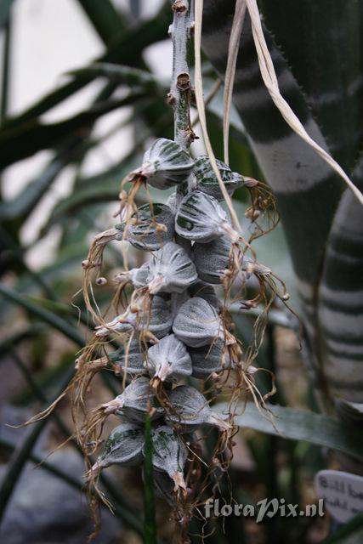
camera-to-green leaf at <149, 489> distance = 0.38 meters
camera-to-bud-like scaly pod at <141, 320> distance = 0.38 meters
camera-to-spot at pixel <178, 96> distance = 0.38 meters
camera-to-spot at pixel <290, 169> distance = 0.50 meters
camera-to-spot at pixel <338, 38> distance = 0.50 meters
